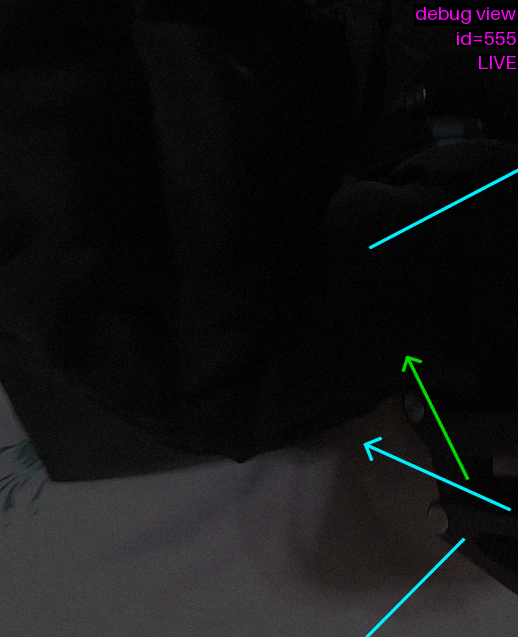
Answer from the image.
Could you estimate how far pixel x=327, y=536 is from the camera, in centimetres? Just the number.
8.6
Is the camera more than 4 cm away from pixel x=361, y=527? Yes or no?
Yes.
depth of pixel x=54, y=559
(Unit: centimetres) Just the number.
7.8
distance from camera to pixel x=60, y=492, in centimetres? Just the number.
8.3
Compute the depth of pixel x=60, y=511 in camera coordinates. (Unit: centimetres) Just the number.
8.1
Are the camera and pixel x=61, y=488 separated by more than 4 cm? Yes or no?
Yes.
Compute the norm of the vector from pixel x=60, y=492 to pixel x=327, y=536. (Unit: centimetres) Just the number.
6.6
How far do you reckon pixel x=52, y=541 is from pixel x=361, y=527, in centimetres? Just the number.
7.8
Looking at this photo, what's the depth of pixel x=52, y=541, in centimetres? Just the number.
7.9
